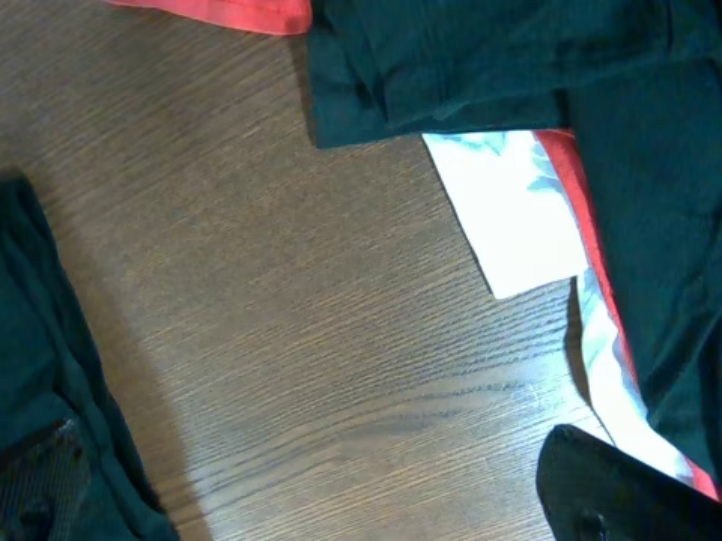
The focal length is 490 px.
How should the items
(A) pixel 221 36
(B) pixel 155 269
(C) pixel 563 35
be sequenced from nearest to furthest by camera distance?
(C) pixel 563 35
(A) pixel 221 36
(B) pixel 155 269

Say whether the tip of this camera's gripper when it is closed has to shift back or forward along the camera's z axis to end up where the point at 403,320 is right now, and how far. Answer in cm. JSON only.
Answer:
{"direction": "forward", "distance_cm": 15.0}

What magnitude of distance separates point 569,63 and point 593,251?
3.16 inches

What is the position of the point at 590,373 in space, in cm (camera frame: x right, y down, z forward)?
(10.9, 5.0, 24.6)

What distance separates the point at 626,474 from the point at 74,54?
0.264 meters

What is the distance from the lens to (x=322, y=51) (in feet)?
0.682

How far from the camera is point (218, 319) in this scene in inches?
9.64

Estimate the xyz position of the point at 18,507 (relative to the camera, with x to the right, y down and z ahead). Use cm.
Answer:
(-5.2, 3.6, 6.9)

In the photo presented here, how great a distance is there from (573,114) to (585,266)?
0.070 metres

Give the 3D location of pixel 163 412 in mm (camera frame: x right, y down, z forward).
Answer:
(-108, 77, 255)

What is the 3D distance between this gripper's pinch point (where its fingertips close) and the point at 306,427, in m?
0.170

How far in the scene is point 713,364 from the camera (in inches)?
9.00

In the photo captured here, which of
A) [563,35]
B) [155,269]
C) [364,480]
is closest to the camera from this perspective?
[563,35]

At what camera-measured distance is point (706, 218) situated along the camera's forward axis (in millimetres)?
212

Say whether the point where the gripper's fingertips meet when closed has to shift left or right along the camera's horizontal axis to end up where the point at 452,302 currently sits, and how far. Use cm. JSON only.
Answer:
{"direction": "right", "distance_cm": 5.3}

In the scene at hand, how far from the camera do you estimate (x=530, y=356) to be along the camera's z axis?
0.248 meters

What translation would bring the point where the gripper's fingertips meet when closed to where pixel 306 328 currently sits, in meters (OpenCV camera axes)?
(-0.018, -0.005, 0.151)

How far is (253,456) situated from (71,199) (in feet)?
0.542

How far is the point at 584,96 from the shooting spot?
7.99 inches

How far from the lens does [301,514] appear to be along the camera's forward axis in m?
0.266

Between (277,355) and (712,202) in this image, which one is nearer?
(712,202)

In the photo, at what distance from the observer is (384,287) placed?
0.241 metres

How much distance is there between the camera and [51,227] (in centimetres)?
23.6

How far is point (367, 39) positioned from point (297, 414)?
7.18 inches

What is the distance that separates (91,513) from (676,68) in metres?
0.345

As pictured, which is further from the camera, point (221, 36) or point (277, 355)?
point (277, 355)

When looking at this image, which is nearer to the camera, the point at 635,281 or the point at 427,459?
the point at 635,281
